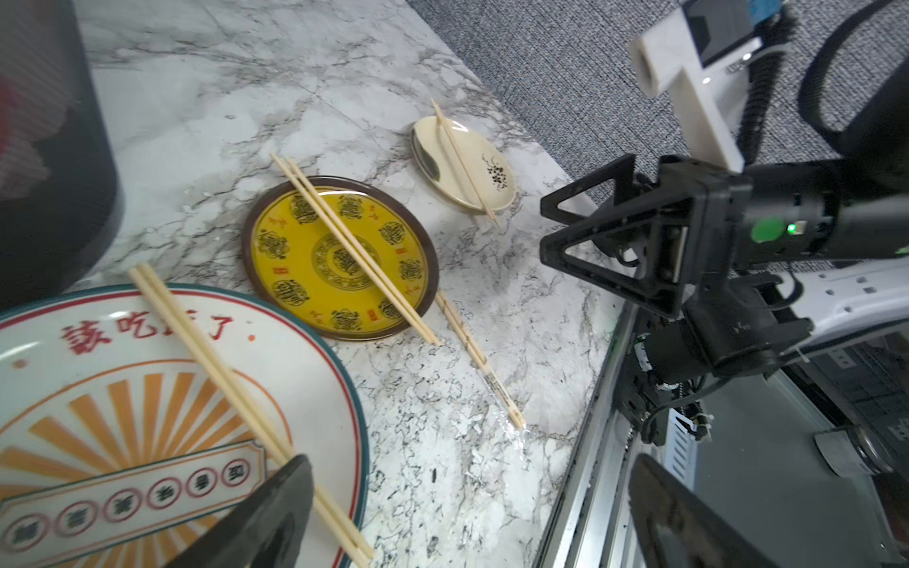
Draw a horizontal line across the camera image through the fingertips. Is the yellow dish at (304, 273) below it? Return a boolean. False.
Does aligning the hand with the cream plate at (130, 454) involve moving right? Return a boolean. false
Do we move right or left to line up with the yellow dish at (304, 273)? Pretty sure it's left.
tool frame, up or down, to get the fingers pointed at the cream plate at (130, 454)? Go down.
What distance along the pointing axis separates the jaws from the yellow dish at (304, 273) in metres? That'd be 0.16 meters.
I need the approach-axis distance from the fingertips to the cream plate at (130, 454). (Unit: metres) Roughly 0.04 meters.
